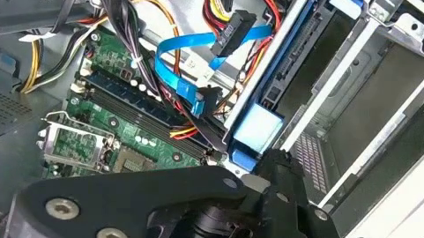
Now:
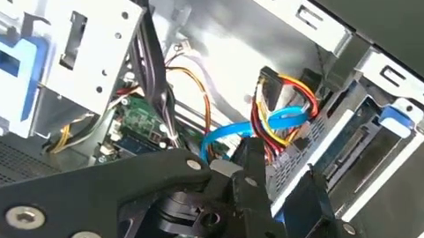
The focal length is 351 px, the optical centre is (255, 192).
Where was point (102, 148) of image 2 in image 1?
[72, 86]
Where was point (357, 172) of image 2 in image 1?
[312, 66]
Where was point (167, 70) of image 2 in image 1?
out of view
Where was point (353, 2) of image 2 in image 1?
out of view
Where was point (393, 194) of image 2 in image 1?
[364, 122]
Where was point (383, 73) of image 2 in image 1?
out of view
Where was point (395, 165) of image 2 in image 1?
[350, 56]
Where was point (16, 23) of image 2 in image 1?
out of view
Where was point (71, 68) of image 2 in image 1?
out of view
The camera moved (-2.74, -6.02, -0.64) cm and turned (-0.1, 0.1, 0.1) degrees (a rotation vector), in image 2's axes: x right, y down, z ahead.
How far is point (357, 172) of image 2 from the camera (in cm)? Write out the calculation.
Match in image 1: (312, 66)
Lens distortion: small
Without the rotation = (312, 66) rotated by (0.1, -0.1, -0.1) degrees = (311, 65)
Disparity in y = 65 − 172 = -107 px
Pixels from centre = 65 − 192 = -127 px
Depth = (focal length × move down − pixels from centre × move ahead) / disparity = (351 × (-6.02) − (-127) × (-0.64)) / (-107) = (-2113.02 − 81.28) / (-107) = -2194.3 / (-107) = 20.5 cm
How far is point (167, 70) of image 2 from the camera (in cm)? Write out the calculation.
Match in image 1: out of view, so can't triangulate
Depth by eye ≈ 31.4 cm
